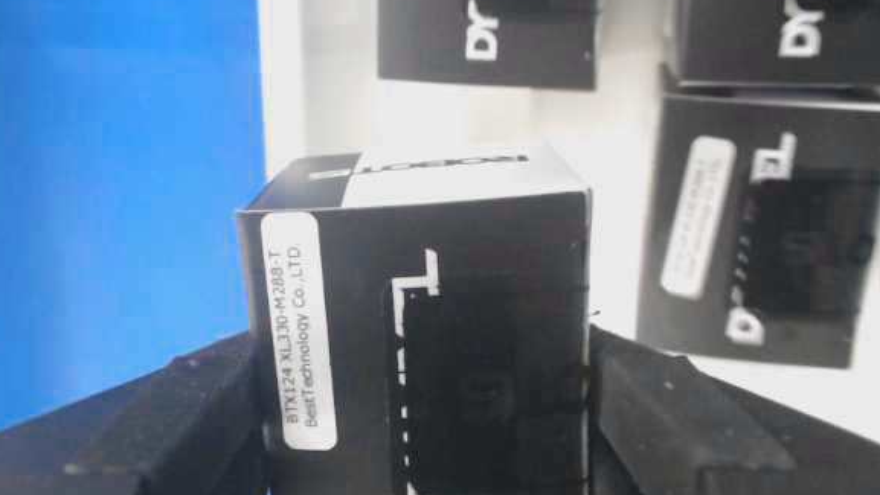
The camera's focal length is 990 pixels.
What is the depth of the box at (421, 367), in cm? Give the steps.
Real size ≈ 4.1 cm
Endpoints: (259, 377), (587, 358)
Apparent size = √((587 − 259)² + (377 − 358)²) = 329 px
Depth = focal length × real size ÷ apparent size = 990 × 4.1 ÷ 329 = 12.3 cm
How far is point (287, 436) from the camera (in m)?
0.130
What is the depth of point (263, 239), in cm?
12.1
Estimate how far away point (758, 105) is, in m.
0.200
